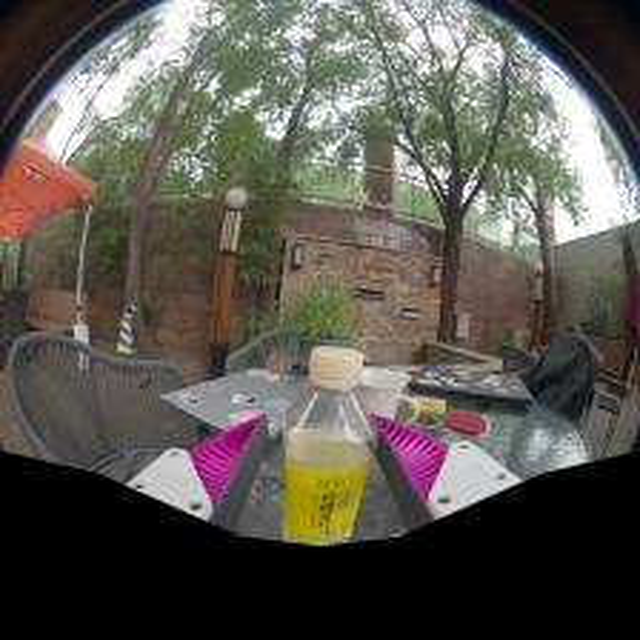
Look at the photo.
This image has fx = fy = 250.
please estimate depth for the brick wall seen at x=401, y=258
Use feet.
=> Somewhere near 12.0 ft.
The brick wall seen at x=401, y=258 and the green potted plant seen at x=321, y=310: distance? Use feet.
=> Looks like 11.0 ft.
At what distance from the camera does the green potted plant seen at x=321, y=310 appear? Use feet.
=> 2.2 ft.
Out of the surface at x=415, y=181 and the surface at x=238, y=164, which is closer in?
=> The surface at x=238, y=164, by the look of it.
I wonder if the surface at x=464, y=421 is further away from the camera than the surface at x=192, y=364. Write 1 for yes and 0 for no.
=> 0
